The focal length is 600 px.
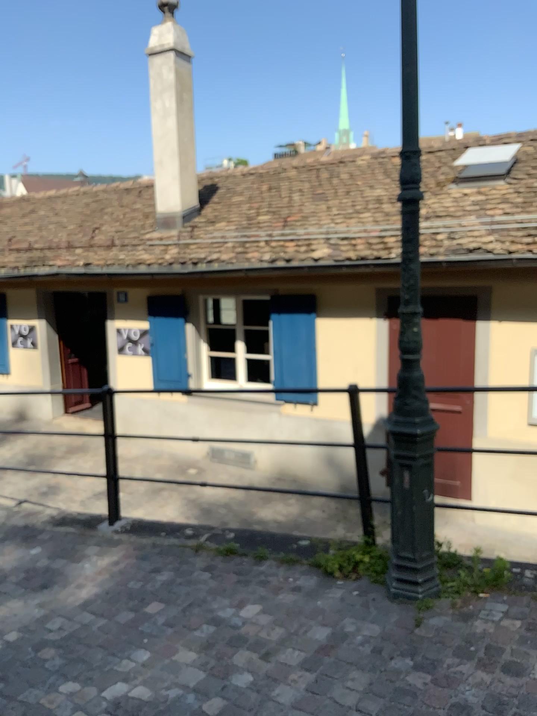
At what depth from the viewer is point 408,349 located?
9.09 feet

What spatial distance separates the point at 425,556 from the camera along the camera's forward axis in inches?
113

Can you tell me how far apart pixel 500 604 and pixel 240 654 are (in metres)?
1.21

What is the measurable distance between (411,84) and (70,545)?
3.51 meters

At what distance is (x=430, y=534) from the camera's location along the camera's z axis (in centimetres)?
293

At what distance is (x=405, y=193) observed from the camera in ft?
8.83

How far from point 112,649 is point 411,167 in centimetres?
257

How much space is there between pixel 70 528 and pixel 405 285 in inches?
124

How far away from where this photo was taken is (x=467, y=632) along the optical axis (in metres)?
2.58

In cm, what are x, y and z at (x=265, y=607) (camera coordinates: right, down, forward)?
(-2, 123, 297)

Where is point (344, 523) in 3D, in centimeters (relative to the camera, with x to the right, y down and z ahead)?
(46, 103, 373)

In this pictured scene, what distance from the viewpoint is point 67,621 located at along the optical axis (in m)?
3.06

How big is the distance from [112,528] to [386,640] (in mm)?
2426

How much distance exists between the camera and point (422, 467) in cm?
280

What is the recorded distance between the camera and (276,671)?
248 centimetres

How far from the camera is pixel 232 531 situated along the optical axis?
3953mm

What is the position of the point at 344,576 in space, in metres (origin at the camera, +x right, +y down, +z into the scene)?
(0.39, 1.15, 3.17)

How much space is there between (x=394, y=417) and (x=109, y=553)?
219 centimetres
